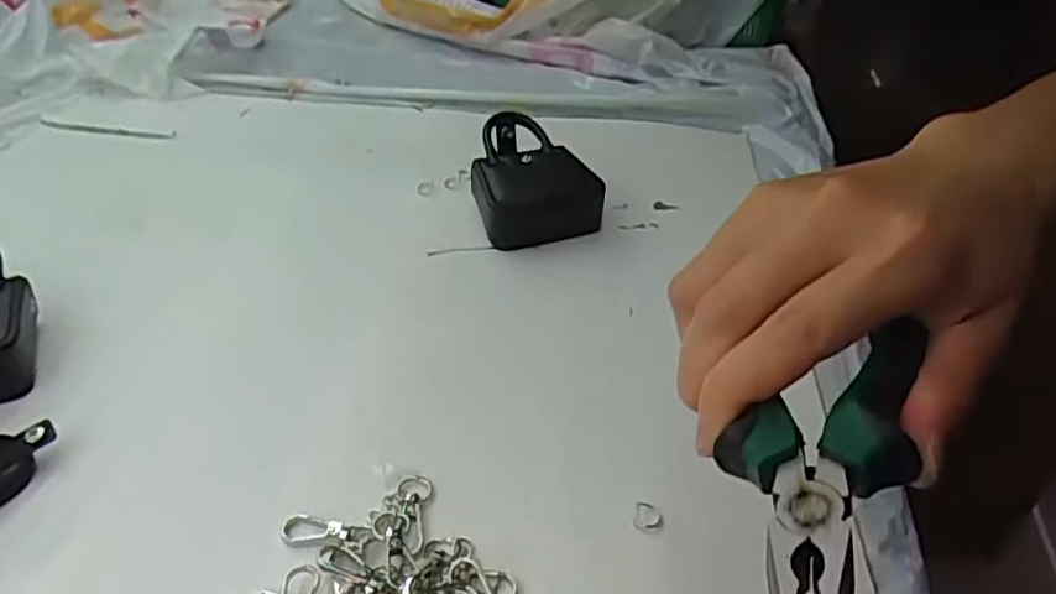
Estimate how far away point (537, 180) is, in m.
0.481
